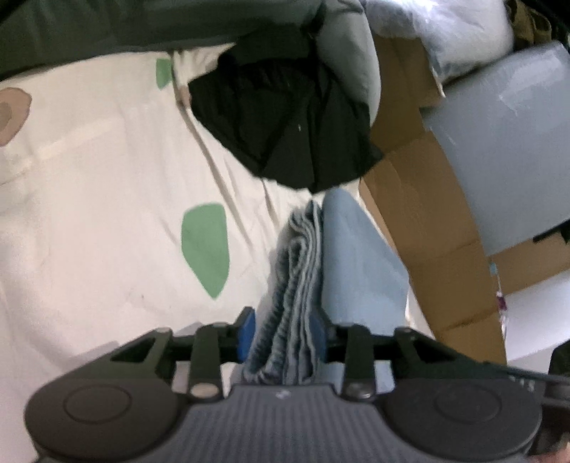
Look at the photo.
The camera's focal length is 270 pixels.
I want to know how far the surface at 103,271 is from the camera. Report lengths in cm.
16.4 centimeters

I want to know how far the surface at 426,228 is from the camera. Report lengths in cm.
49.8 centimeters

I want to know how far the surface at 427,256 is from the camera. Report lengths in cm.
51.4 centimeters

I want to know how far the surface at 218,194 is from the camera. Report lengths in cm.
25.7 centimeters

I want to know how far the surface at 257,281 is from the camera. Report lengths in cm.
26.1 centimeters

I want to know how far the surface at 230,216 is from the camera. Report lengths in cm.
26.5 centimeters

